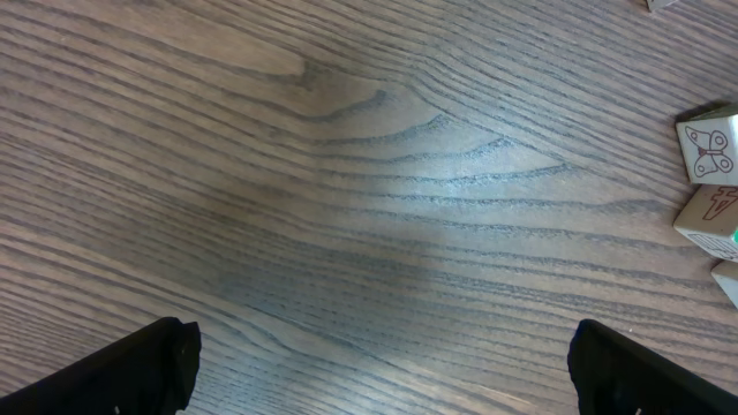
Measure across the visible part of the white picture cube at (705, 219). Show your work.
Actual span ≈ 3.1 cm
Opposite edges: (705, 185), (705, 250)
Apparent span = 250 - 185 = 65 px
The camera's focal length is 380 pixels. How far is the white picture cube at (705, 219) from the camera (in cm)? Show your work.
Depth = focal length × actual span / apparent span = 380 × 3.1 / 65 = 18.1 cm
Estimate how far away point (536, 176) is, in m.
0.182
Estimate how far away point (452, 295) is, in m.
0.187
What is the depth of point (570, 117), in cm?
17.9
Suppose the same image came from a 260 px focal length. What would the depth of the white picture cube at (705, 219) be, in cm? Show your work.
Depth = focal length × actual span / apparent span = 260 × 3.1 / 65 = 12.4 cm
